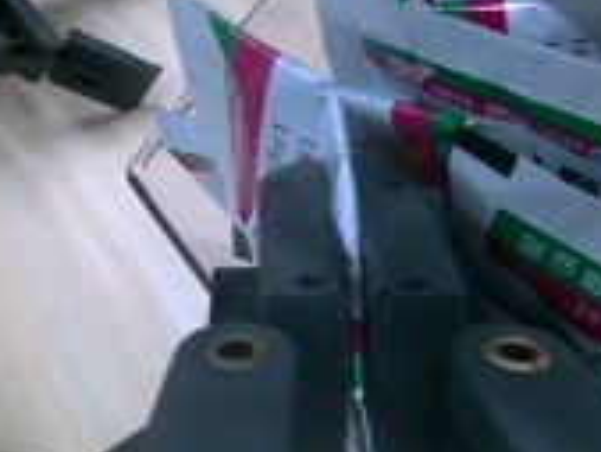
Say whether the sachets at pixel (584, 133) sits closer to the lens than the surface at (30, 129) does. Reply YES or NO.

YES

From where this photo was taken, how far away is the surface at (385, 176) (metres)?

Approximately 0.100 metres.

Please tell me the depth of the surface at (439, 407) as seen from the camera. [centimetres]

The depth is 7.9 centimetres.

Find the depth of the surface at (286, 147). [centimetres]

The surface at (286, 147) sits about 11.4 centimetres away.

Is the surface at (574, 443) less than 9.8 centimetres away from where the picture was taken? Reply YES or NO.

YES

